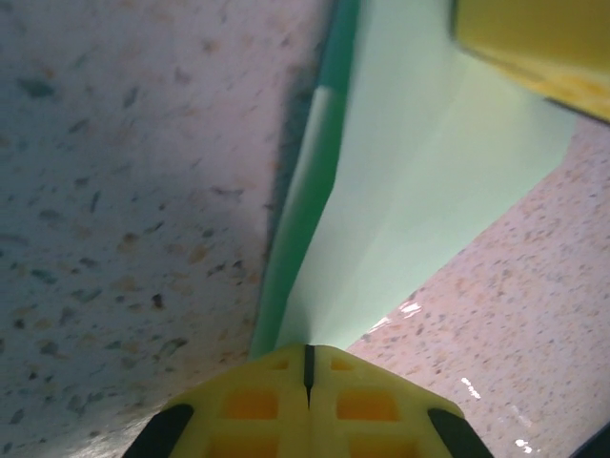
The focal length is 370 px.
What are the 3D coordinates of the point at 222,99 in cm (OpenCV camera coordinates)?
(-1.5, -2.4, 6.8)

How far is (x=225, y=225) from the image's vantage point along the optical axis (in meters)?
0.077

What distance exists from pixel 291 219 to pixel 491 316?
0.104m

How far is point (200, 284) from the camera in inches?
3.09

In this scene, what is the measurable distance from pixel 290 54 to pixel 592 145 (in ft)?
0.422

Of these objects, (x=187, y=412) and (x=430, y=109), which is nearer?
(x=187, y=412)

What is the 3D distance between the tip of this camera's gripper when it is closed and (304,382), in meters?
0.023

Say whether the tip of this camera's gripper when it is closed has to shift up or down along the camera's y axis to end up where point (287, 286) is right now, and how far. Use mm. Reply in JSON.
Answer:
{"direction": "up", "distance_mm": 20}

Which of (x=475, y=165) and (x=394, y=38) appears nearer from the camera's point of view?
(x=394, y=38)

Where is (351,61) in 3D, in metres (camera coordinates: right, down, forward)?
(0.010, -0.034, 0.076)

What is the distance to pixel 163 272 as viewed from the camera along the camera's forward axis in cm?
7.4

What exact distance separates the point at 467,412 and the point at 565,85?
0.466 ft

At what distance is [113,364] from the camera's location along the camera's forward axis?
7.5cm

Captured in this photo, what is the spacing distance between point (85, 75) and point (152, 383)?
6.2cm

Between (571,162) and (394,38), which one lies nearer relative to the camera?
(394,38)

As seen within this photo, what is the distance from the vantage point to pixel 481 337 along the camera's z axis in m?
0.146

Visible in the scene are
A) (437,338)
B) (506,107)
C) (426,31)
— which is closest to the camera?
(426,31)

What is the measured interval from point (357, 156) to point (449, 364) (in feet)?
0.322

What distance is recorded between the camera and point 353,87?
78mm

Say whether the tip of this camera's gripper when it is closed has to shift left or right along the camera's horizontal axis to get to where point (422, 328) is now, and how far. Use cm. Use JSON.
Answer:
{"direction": "right", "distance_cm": 3.8}

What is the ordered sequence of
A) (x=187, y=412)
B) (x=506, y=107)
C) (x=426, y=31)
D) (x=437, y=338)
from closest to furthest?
1. (x=187, y=412)
2. (x=426, y=31)
3. (x=506, y=107)
4. (x=437, y=338)

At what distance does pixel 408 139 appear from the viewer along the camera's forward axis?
9.1cm

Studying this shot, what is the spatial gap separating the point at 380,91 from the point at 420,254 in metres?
0.050

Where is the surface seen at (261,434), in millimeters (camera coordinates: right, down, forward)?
(-7, 32, 56)

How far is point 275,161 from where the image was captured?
0.077m

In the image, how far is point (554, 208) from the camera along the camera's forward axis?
139mm

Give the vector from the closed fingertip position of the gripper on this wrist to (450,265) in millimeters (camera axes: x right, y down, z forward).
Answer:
(46, -22, 26)
